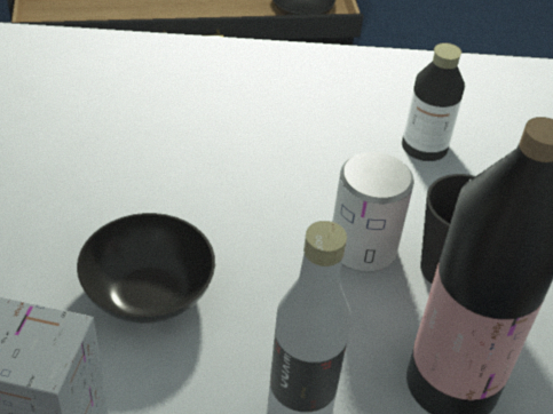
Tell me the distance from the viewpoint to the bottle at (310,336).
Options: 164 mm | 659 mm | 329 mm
659 mm
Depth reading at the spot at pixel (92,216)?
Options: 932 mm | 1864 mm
932 mm
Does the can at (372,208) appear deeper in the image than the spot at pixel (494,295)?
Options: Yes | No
Yes
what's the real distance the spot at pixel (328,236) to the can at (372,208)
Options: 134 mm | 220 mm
220 mm
